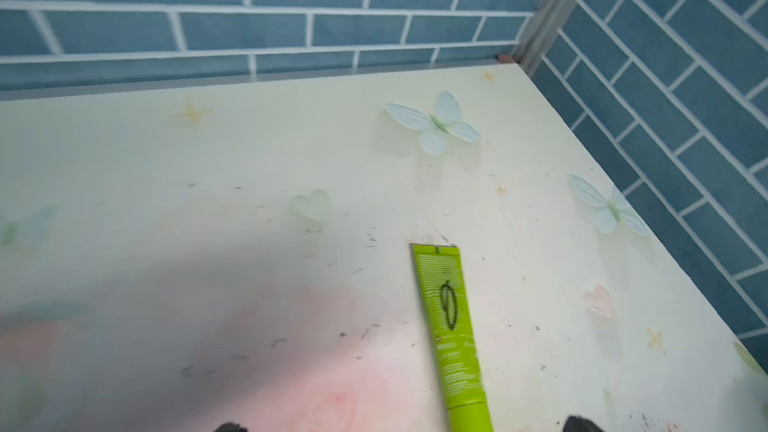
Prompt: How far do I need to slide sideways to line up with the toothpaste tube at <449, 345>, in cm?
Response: Right 3 centimeters.

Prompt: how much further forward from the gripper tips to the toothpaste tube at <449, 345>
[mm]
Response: 124 millimeters.

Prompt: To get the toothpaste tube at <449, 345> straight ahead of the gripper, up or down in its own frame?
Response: Down.

